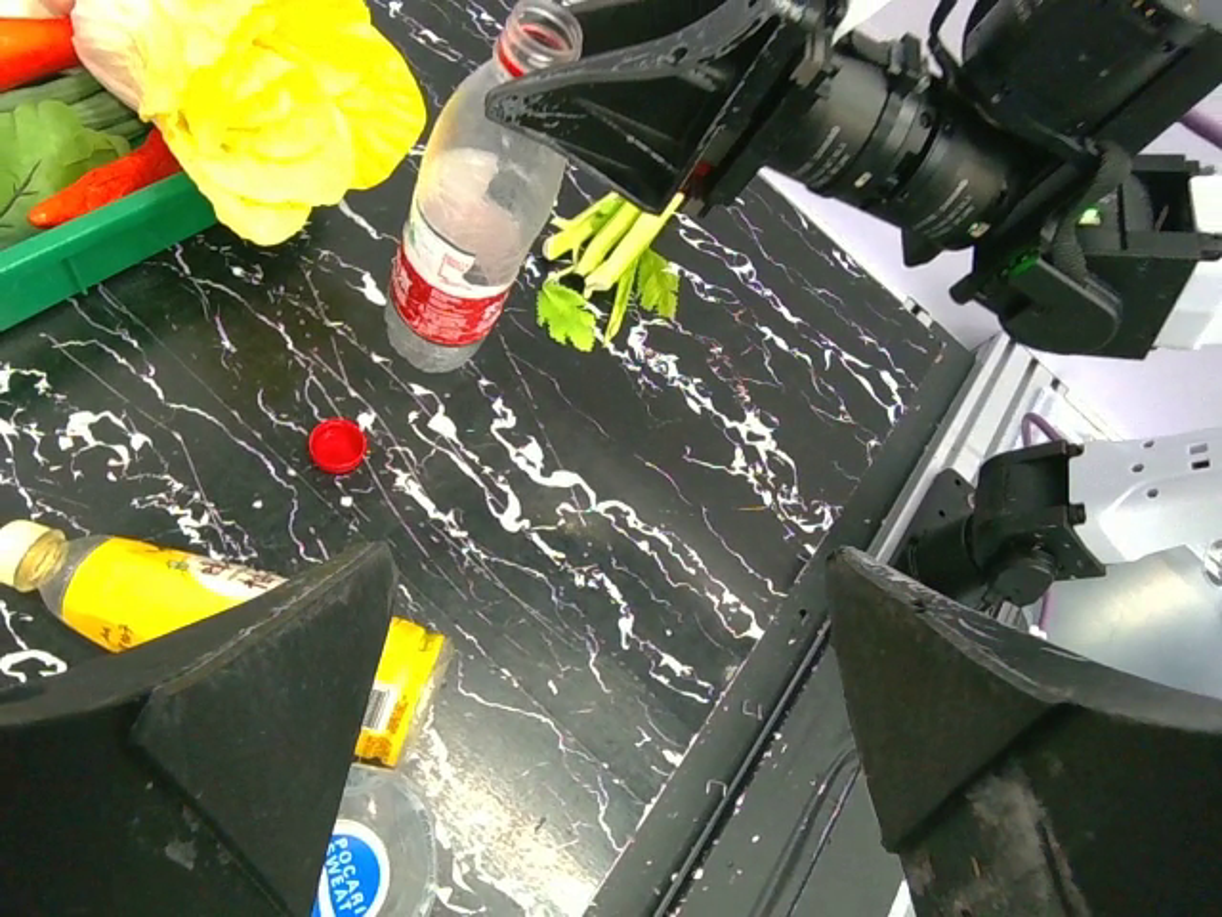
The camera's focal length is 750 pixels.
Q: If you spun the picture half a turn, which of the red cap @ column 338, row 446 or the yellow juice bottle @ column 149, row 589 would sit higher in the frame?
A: the yellow juice bottle
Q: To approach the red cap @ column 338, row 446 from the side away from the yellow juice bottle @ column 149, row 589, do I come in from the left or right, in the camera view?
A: right
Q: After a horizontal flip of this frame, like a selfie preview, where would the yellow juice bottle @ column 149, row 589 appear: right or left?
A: right
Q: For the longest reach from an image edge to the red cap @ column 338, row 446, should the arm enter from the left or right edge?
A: right
